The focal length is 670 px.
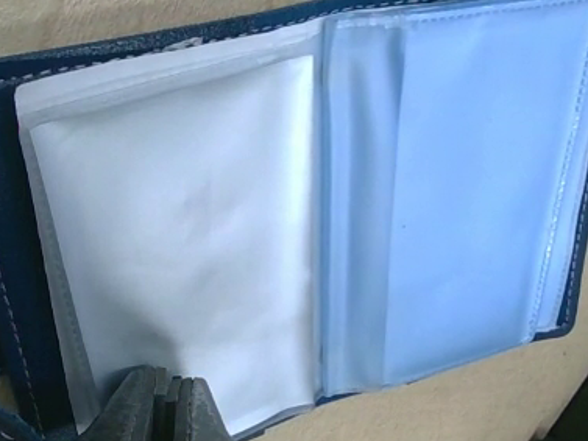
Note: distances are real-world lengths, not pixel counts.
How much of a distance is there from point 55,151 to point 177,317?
0.150ft

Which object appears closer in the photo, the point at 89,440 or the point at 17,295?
the point at 89,440

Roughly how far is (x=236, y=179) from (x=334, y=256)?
0.115 ft

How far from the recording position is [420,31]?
0.483ft

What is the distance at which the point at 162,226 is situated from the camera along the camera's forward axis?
0.437 ft

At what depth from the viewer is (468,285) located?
0.19 metres

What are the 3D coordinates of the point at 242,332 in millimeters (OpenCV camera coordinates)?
(-12, 26, 154)

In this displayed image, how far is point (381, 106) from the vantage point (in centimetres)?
15.1

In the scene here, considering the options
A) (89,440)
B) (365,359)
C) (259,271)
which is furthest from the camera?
(365,359)

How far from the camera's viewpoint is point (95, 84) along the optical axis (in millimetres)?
115

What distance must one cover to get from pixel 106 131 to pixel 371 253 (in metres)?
0.07

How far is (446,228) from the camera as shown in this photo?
6.88 inches

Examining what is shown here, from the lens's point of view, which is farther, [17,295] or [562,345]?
[562,345]

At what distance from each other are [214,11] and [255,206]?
40 mm

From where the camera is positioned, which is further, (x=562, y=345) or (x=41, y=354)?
(x=562, y=345)

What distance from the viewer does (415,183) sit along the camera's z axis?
16.4 centimetres

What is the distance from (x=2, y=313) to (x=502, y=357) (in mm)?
166

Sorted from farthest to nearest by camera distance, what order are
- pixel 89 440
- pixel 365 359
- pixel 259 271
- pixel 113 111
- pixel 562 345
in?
1. pixel 562 345
2. pixel 365 359
3. pixel 259 271
4. pixel 113 111
5. pixel 89 440

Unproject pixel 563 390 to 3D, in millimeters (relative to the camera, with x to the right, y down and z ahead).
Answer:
(99, 64, 260)

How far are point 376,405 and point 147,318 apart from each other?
3.58 inches

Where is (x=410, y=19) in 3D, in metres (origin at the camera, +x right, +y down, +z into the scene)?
(0.023, -0.041, 0.145)

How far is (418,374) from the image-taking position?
0.625 feet

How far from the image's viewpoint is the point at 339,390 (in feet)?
0.58
